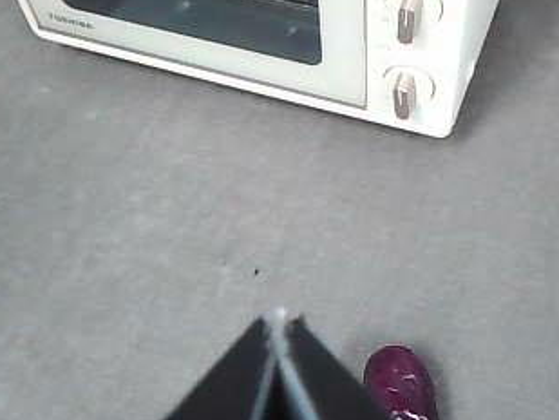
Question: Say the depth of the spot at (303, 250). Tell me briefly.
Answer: The spot at (303, 250) appears at a camera distance of 589 mm.

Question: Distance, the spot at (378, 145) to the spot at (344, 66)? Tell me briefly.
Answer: From the spot at (378, 145) to the spot at (344, 66) it is 83 mm.

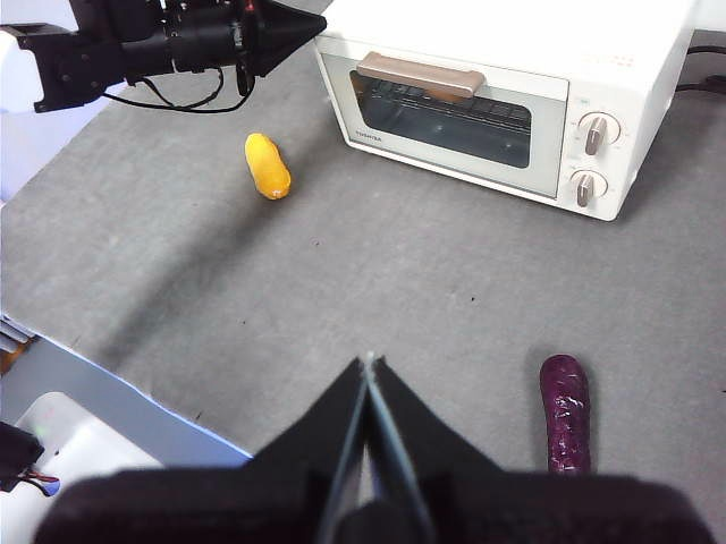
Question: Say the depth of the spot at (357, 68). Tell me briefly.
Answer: The spot at (357, 68) appears at a camera distance of 547 mm.

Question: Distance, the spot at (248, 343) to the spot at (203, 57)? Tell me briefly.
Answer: From the spot at (248, 343) to the spot at (203, 57) it is 313 mm.

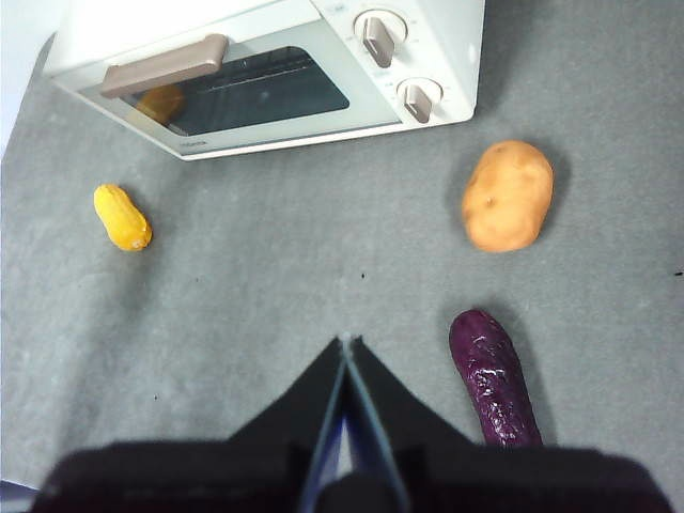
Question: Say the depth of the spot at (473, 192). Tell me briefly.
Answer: The spot at (473, 192) appears at a camera distance of 379 mm.

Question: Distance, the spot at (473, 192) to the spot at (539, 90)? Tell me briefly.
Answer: From the spot at (473, 192) to the spot at (539, 90) it is 132 mm.

